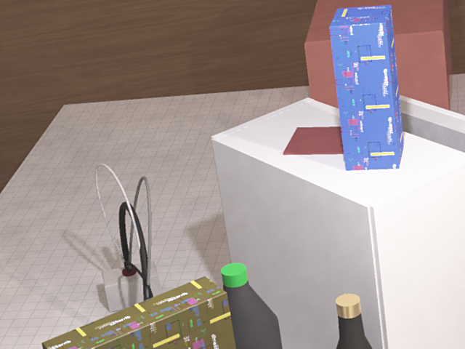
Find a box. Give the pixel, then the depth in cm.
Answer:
[368,87], 154.6 cm

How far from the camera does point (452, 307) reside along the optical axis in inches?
64.22

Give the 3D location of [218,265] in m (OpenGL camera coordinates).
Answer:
(-0.025, -0.157, -2.127)

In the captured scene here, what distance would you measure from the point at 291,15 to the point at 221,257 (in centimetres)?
188.1

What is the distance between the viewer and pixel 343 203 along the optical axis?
154.2cm

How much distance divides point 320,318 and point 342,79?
34.8 centimetres

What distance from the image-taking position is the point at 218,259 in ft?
7.042

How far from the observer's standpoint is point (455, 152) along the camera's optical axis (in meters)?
1.608

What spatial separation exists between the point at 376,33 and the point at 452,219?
264mm

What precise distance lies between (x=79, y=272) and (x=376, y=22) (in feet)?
2.888

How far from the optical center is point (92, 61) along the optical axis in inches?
154.24

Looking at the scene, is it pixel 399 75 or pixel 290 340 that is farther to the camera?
pixel 399 75

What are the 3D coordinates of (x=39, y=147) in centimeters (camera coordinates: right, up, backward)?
(-43.0, 5.9, -273.8)

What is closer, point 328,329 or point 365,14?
point 365,14

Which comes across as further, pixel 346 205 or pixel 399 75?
pixel 399 75

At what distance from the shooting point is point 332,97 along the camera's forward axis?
257.0cm

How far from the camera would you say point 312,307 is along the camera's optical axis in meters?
1.697

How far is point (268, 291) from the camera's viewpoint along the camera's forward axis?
1.786 m
